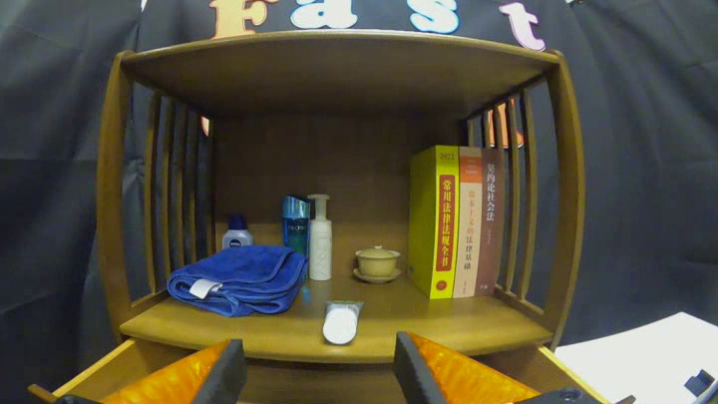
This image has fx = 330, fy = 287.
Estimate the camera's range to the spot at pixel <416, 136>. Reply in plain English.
The camera is 685 mm from the spot at pixel <416, 136>.

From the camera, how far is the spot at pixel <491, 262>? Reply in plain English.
About 515 mm.

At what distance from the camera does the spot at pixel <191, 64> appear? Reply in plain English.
About 361 mm from the camera.

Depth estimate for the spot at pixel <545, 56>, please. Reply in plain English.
The camera is 338 mm from the spot at pixel <545, 56>.

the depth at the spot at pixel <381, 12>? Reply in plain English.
Estimated at 1077 mm.

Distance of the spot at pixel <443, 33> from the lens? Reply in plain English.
Estimated at 1083 mm.

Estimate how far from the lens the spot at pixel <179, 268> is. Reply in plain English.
Looks like 443 mm.

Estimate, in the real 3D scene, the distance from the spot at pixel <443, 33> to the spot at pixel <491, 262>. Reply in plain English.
1039 mm or so.

